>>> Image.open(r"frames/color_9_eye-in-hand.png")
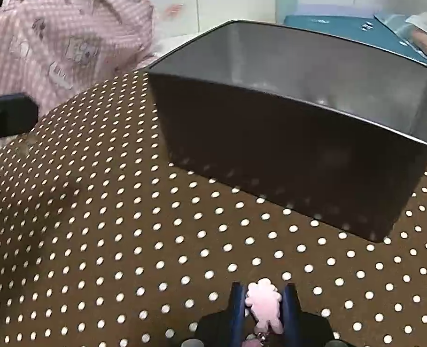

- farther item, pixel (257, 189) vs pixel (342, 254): pixel (257, 189)
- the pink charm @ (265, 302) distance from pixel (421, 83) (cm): 15.8
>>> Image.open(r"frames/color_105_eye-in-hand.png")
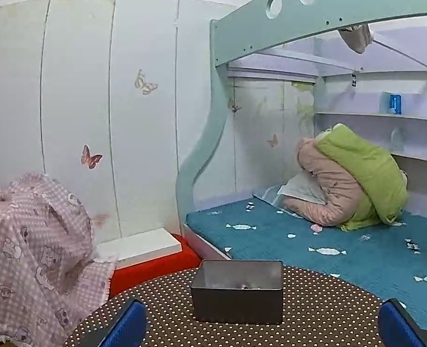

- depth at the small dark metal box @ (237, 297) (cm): 40.3
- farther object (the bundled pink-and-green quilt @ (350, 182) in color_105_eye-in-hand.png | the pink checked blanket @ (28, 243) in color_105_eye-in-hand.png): bundled pink-and-green quilt
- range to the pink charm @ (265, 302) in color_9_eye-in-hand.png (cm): 11.3
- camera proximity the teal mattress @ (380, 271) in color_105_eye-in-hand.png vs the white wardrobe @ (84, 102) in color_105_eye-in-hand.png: teal mattress
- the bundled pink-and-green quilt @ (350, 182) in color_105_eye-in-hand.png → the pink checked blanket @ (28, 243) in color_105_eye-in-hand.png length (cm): 145.0
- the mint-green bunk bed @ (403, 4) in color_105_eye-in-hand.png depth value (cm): 61.9
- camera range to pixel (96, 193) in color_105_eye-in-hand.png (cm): 156.3
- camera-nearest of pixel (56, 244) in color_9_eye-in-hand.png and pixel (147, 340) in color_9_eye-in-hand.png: pixel (147, 340) in color_9_eye-in-hand.png
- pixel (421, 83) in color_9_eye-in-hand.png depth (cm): 14.0
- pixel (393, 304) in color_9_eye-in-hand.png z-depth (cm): 10.7
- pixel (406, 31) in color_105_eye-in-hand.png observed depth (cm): 137.6
